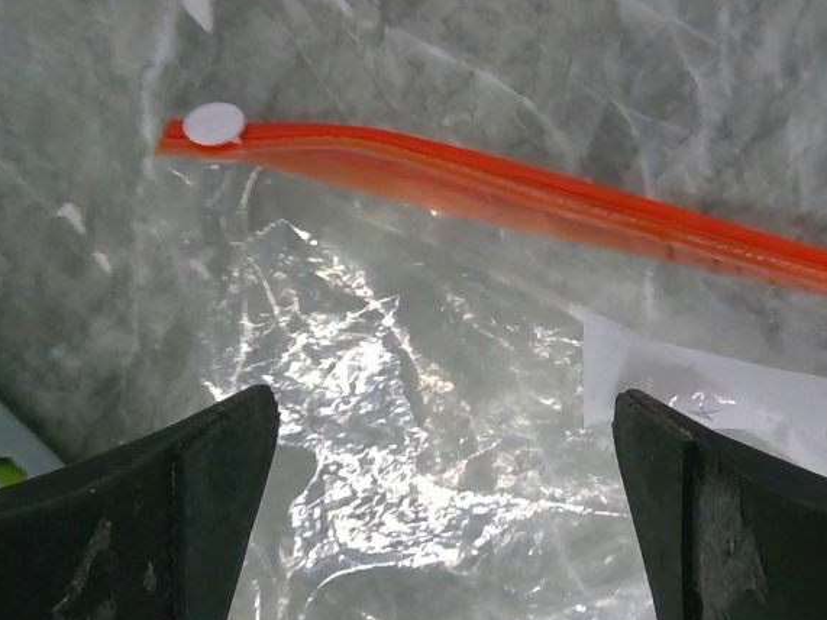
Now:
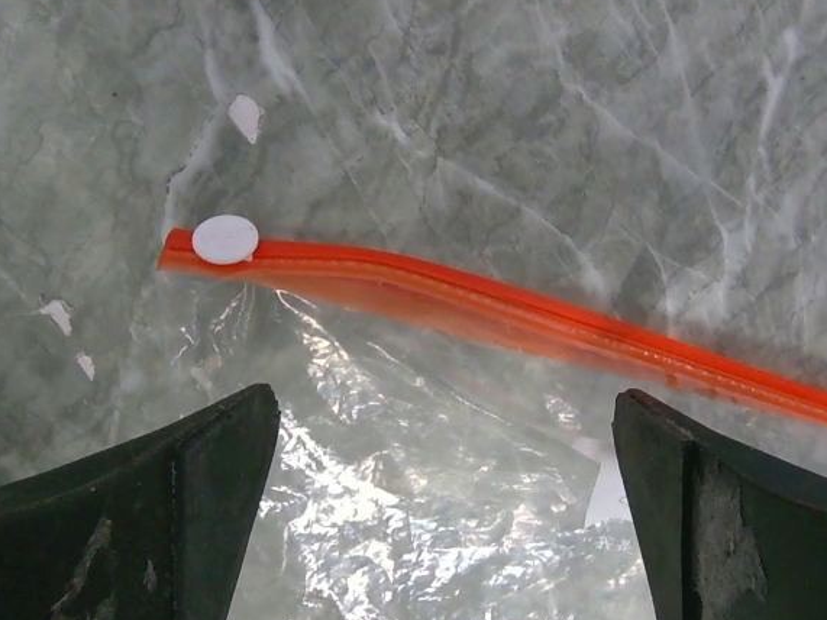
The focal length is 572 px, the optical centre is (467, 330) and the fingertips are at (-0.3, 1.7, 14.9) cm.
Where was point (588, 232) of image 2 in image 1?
[547, 91]
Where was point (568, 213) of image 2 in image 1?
[524, 73]
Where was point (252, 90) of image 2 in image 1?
out of view
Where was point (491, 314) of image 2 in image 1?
[472, 185]
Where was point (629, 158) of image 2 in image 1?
[582, 3]
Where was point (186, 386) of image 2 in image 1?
[189, 276]
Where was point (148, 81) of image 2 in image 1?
out of view
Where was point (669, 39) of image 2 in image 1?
out of view
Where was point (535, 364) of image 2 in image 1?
[515, 233]
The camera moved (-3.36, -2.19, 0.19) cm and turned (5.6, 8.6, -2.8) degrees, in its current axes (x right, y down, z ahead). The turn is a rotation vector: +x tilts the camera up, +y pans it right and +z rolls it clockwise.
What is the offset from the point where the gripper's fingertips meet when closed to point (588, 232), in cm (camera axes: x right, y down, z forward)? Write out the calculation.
Match in image 1: (547, 91)
Lens distortion: small
Without the rotation = (547, 91) rotated by (-5.6, -8.6, 2.8) degrees = (469, 158)
Parallax in x = 469 − 588 = -119 px
Pixels from centre = 469 − 467 = 2 px
Depth = (focal length × move right − pixels from centre × move ahead) / parallax = (572 × (-3.36) − 2 × 0.19) / (-119) = (-1921.92 − 0.38) / (-119) = -1922.3 / (-119) = 16.2 cm
Right of the camera = (x − centre x) × depth / focal length = (588 − 467) × 16.2 / 572 = 3.4 cm
Down from the camera = (y − centre y) × depth / focal length = (232 − 330) × 16.2 / 572 = -2.8 cm
From the fingertips = (right, down, depth) − fingertips = (3.4, -2.8, 16.2) − (-0.3, 1.7, 14.9) = (3.7, -4.5, 1.3) cm
Is that point where the fingertips would close? no
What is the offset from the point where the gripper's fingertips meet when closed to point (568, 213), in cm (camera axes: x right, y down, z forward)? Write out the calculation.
Match in image 1: (524, 73)
Lens distortion: small
Without the rotation = (524, 73) rotated by (-5.6, -8.6, 2.8) degrees = (448, 140)
Parallax in x = 448 − 568 = -120 px
Pixels from centre = 448 − 467 = -19 px
Depth = (focal length × move right − pixels from centre × move ahead) / parallax = (572 × (-3.36) − (-19) × 0.19) / (-120) = (-1921.92 − (-3.61)) / (-120) = -1918.31 / (-120) = 16.0 cm
Right of the camera = (x − centre x) × depth / focal length = (568 − 467) × 16.0 / 572 = 2.8 cm
Down from the camera = (y − centre y) × depth / focal length = (213 − 330) × 16.0 / 572 = -3.3 cm
From the fingertips = (right, down, depth) − fingertips = (2.8, -3.3, 16.0) − (-0.3, 1.7, 14.9) = (3.1, -5.0, 1.1) cm
Is that point where the fingertips would close? no
